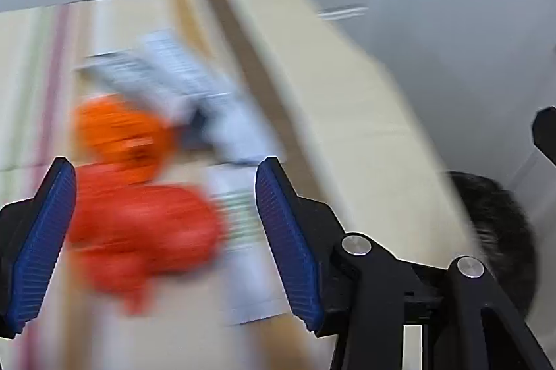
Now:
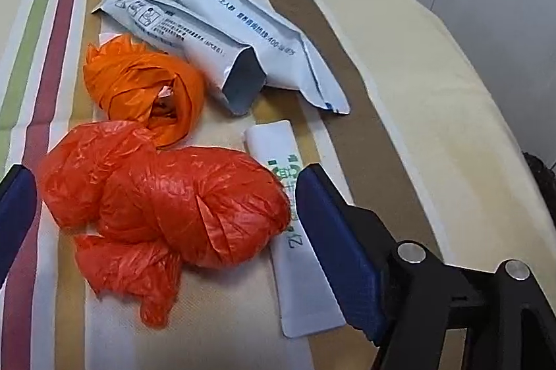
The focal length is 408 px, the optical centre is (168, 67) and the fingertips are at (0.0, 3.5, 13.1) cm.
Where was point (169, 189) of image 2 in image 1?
[146, 214]
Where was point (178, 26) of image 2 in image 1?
[151, 86]
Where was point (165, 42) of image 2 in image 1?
[141, 100]
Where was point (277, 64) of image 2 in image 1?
[228, 120]
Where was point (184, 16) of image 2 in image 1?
[156, 78]
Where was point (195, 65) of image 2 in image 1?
[165, 119]
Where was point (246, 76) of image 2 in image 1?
[204, 128]
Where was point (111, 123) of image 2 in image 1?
[98, 165]
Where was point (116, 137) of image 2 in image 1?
[104, 176]
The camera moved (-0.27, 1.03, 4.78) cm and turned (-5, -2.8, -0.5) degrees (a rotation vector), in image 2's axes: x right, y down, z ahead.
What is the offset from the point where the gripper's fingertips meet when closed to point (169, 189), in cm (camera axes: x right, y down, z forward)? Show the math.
In image 1: (146, 214)
Lens distortion: too large to triangulate
Depth ≈ 11.5 cm
Right of the camera = (x − centre x) × depth ÷ focal length = (169 − 168) × 11.5 ÷ 408 = 0.0 cm
Down from the camera = (y − centre y) × depth ÷ focal length = (189 − 67) × 11.5 ÷ 408 = 3.4 cm
From the fingertips = (right, down, depth) − fingertips = (0.0, 3.4, 11.5) − (0.0, 3.5, 13.1) = (0.0, -0.1, -1.6) cm
Would the fingertips close on that exact spot? yes
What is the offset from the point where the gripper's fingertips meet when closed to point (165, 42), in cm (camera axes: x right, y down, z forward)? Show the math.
In image 1: (141, 100)
Lens distortion: small
Without the rotation = (141, 100) rotated by (5, 2.8, 0.5) degrees = (161, 64)
Disparity in y = 64 − 42 = 22 px
Pixels from centre = 64 − 67 = -3 px
Depth = (focal length × move down − pixels from centre × move ahead) ÷ disparity = (408 × 1.03 − (-3) × 4.78) ÷ 22 = (420.24 − (-14.34)) ÷ 22 = 434.58 ÷ 22 = 19.8 cm
Right of the camera = (x − centre x) × depth ÷ focal length = (165 − 168) × 19.8 ÷ 408 = -0.1 cm
Down from the camera = (y − centre y) × depth ÷ focal length = (42 − 67) × 19.8 ÷ 408 = -1.2 cm
From the fingertips = (right, down, depth) − fingertips = (-0.1, -1.2, 19.8) − (0.0, 3.5, 13.1) = (-0.1, -4.7, 6.7) cm
Would the fingertips close on that exact spot? no
